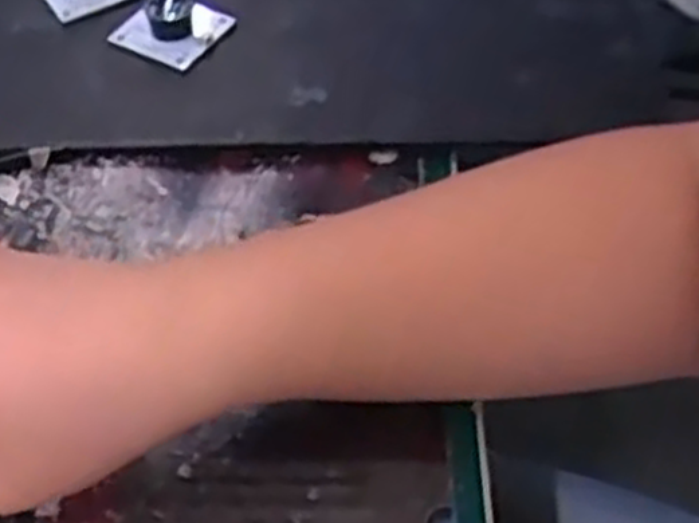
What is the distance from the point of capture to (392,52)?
19.12 inches

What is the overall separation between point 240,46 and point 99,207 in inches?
4.36

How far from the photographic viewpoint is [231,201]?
432 millimetres

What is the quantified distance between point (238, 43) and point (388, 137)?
0.093 meters

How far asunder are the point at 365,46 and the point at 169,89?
0.091 m

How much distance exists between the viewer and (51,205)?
0.425m

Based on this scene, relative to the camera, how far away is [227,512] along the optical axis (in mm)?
342

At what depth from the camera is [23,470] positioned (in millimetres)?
288

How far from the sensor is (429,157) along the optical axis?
0.446 metres

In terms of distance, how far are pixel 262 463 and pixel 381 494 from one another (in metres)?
0.040

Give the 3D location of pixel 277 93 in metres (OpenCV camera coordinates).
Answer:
(-0.032, -0.073, 0.462)

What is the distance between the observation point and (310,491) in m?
0.348

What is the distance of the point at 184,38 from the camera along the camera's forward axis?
1.564 ft

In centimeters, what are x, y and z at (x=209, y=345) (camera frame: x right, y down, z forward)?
(-3.9, 2.3, 29.7)

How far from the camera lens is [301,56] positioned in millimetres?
478

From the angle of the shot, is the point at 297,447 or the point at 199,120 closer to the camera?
the point at 297,447

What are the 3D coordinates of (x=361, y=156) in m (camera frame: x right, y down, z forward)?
(0.005, -0.044, 0.447)

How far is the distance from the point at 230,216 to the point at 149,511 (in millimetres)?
132

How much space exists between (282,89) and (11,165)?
12.0cm
